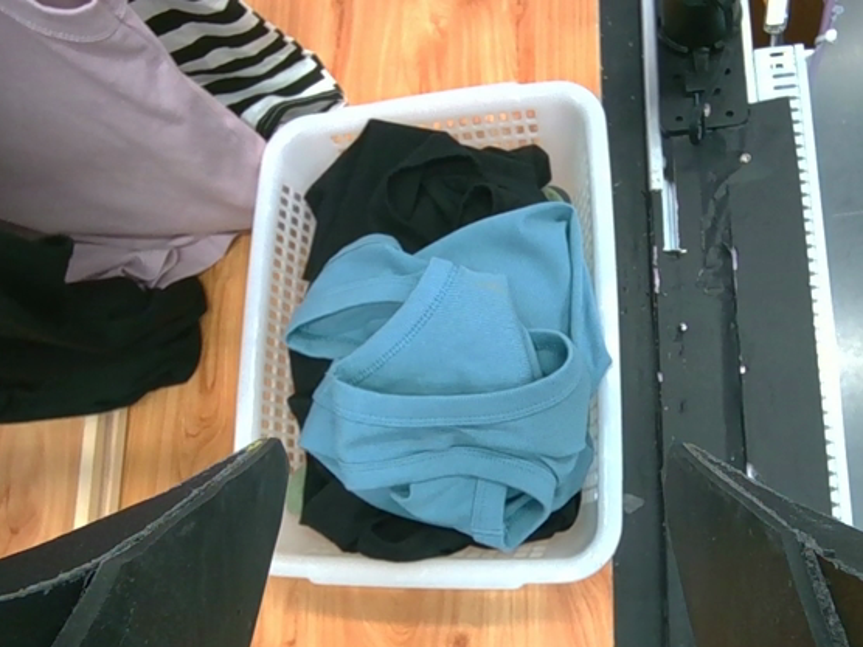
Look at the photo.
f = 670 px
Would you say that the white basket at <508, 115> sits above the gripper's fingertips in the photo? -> yes
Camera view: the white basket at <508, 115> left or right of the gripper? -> right
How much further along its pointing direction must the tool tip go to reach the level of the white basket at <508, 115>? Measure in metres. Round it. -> 0.39 metres
